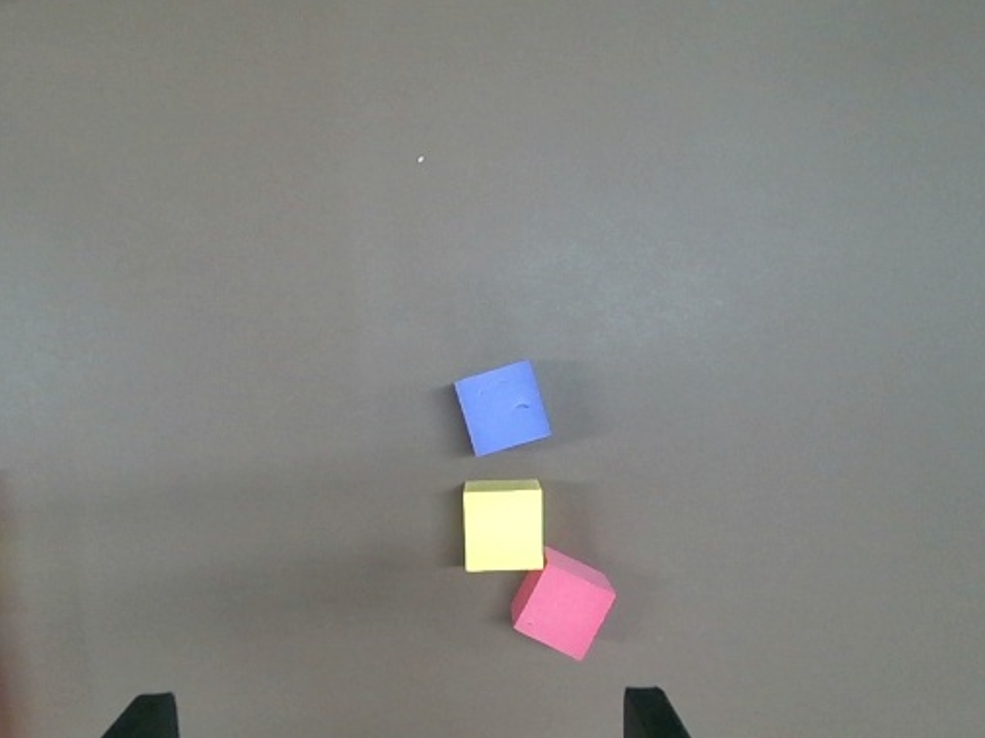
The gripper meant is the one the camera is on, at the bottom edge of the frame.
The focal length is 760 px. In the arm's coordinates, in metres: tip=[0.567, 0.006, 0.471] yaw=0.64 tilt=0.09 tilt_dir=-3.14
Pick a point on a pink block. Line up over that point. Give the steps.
Pink block: at (561, 602)
Going straight down, the gripper lands at: (473, 463)
Gap right in the image ≈ 0.069 m
Gap up in the image ≈ -0.104 m
Image right, in the arm's axes = (cos(yaw), sin(yaw)) = (cos(0.64), sin(0.64)) = (0.802, 0.597)
Image up, in the arm's axes = (-sin(yaw), cos(yaw)) = (-0.597, 0.802)
Move = gap right × image right + gap up × image up = 0.069 × (0.802, 0.597) + (-0.104) × (-0.597, 0.802) = (0.117, -0.042) m
Target = tip + move = (0.567, 0.006) + (0.117, -0.042) = (0.684, -0.036) m
Distance to move = √(0.117² + (-0.042)²) = 0.124 m
Lined up to begin with (within 0.02 m)? 0.124 ≥ 0.02, so no
